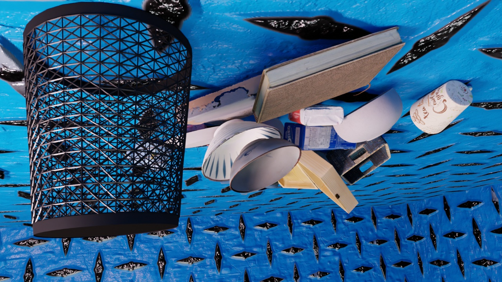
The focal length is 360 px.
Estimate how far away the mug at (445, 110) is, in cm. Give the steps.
Opposite edges: (416, 127), (463, 83)
True size: about 13.1 cm
Size in the image = sqrt((463 - 416)^2 + (127 - 83)^2) = 64 px
Distance from the camera = focal length * true size / size in the image = 360 * 13.1 / 64 = 73.7 cm
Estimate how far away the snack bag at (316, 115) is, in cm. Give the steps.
Opposite edges: (288, 115), (343, 115)
True size: about 10.7 cm
Size in the image = 343 - 288 = 55 px
Distance from the camera = focal length * true size / size in the image = 360 * 10.7 / 55 = 70.0 cm
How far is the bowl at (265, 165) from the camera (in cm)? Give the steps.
Opposite edges: (230, 186), (298, 147)
True size: about 15.3 cm
Size in the image = sqrt((298 - 230)^2 + (186 - 147)^2) = 78 px
Distance from the camera = focal length * true size / size in the image = 360 * 15.3 / 78 = 70.6 cm
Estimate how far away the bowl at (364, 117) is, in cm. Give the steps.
Opposite edges: (339, 136), (401, 99)
True size: about 14.0 cm
Size in the image = sqrt((401 - 339)^2 + (136 - 99)^2) = 72 px
Distance from the camera = focal length * true size / size in the image = 360 * 14.0 / 72 = 70.0 cm
